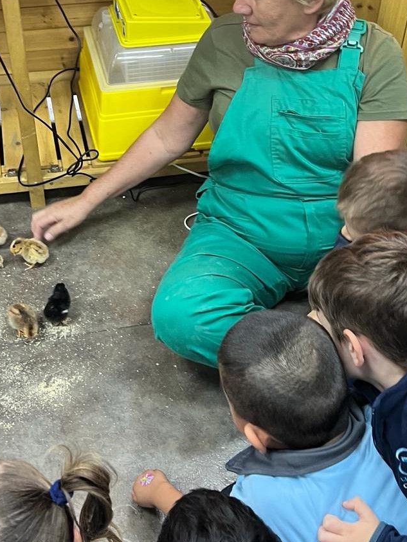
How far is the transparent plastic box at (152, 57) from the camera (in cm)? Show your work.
Endpoints: (92, 38), (199, 38)
Real size ≈ 32.5 cm
Apparent size = 199 − 92 = 107 px
Focal length ≈ 720 px
Depth = focal length × real size ÷ apparent size = 720 × 32.5 ÷ 107 = 218.7 cm
